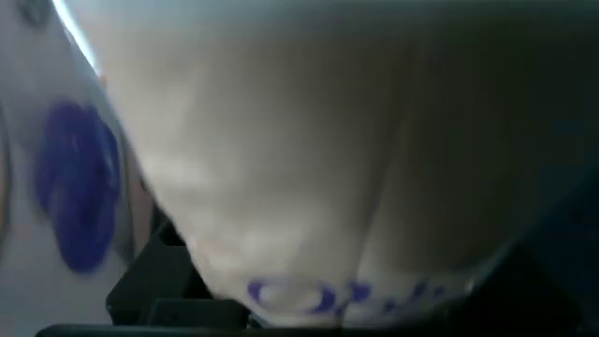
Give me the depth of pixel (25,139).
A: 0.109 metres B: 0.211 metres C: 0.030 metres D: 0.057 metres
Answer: B: 0.211 metres
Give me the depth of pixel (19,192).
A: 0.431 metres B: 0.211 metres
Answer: B: 0.211 metres
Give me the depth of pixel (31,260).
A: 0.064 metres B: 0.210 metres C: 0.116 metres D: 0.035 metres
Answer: B: 0.210 metres
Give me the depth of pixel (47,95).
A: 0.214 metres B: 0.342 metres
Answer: A: 0.214 metres
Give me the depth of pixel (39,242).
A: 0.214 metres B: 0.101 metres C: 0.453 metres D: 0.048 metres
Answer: A: 0.214 metres
